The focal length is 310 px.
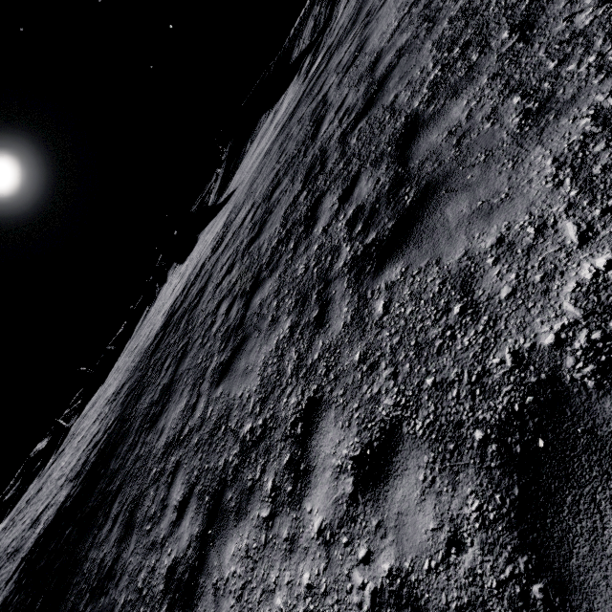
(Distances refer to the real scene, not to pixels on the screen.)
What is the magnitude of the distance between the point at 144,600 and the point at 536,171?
7.47 m

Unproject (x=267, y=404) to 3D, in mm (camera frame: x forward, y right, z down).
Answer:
(4215, -533, 1363)

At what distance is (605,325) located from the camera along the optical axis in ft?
5.53

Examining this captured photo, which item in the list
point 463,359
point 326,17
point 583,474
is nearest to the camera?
point 583,474

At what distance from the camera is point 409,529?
6.61 ft

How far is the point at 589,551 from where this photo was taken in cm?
138

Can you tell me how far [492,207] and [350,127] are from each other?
15.7 ft

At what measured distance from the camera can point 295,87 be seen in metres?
22.1

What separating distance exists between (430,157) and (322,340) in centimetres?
258

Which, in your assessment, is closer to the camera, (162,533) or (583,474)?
(583,474)

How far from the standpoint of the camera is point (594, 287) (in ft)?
5.93

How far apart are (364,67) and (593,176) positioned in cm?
748

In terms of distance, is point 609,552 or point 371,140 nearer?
point 609,552

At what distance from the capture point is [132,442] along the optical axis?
9.54 meters

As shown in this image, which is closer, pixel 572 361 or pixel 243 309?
pixel 572 361

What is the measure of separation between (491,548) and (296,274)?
4237 mm

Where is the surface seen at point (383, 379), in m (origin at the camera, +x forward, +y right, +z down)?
(2.76, 0.70, 0.66)

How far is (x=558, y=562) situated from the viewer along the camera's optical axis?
4.70ft

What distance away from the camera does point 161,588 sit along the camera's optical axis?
4.48 meters

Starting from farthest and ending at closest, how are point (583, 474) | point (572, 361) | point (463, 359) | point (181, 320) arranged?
point (181, 320) → point (463, 359) → point (572, 361) → point (583, 474)

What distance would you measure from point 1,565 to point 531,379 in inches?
966

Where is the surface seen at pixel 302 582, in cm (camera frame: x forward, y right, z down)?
(249, -3, 225)

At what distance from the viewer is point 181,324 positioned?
11.8m
